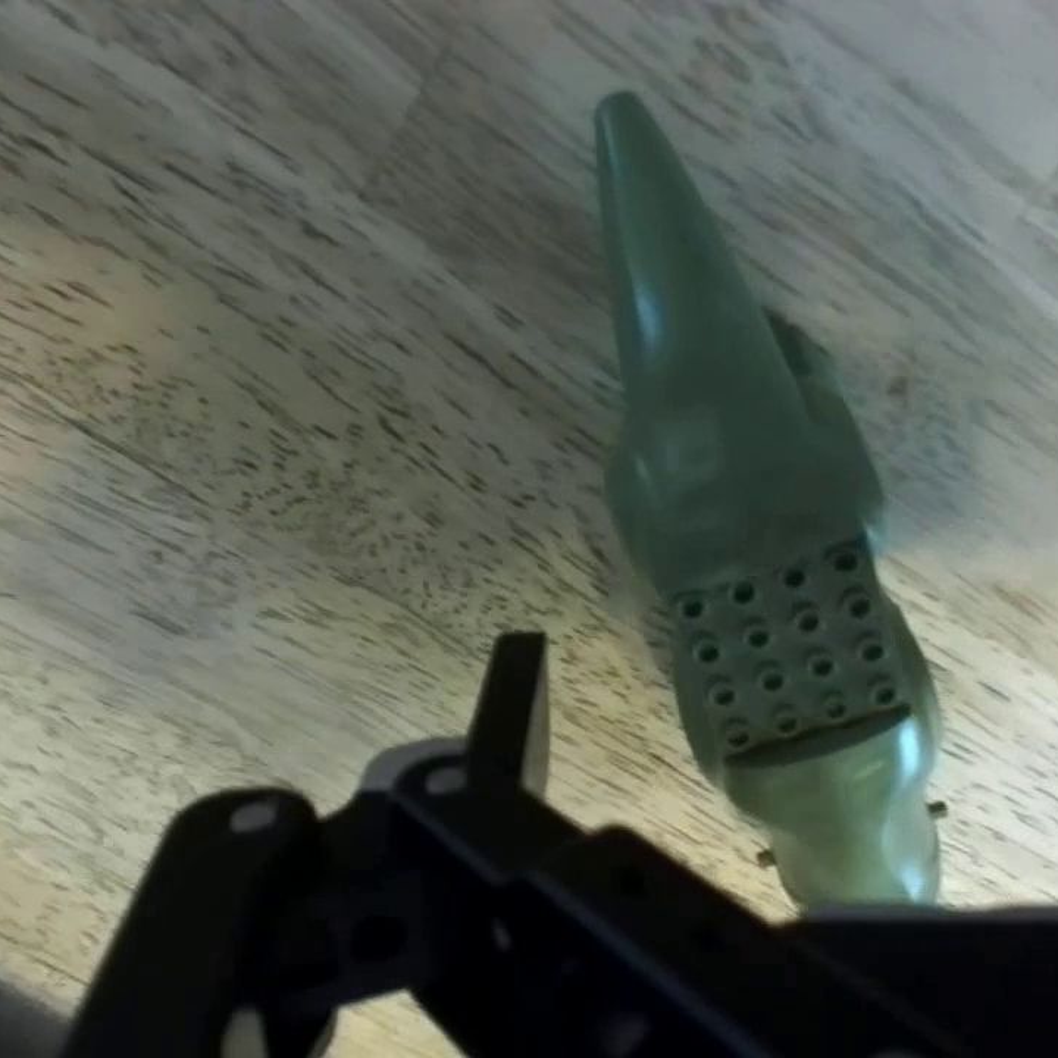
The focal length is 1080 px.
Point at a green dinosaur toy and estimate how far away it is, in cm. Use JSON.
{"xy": [742, 491], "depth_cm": 15.5}
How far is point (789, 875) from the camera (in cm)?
18.4
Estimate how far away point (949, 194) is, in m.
0.190
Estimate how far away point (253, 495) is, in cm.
20.9
